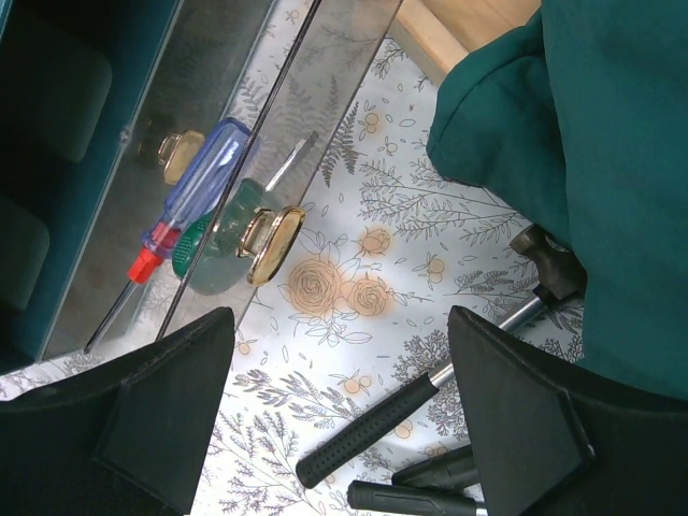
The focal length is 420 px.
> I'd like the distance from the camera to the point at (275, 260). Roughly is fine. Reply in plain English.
Approximately 7 in.
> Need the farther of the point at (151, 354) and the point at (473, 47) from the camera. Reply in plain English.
The point at (473, 47) lies farther out.
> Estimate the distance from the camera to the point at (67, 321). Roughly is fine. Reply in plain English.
The depth is 11 in.
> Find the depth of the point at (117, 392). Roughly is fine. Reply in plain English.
It's roughly 3 in from the lens.
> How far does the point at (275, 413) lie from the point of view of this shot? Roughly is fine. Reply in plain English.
It's 13 in away.
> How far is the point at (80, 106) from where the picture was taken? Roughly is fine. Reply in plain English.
10 in.
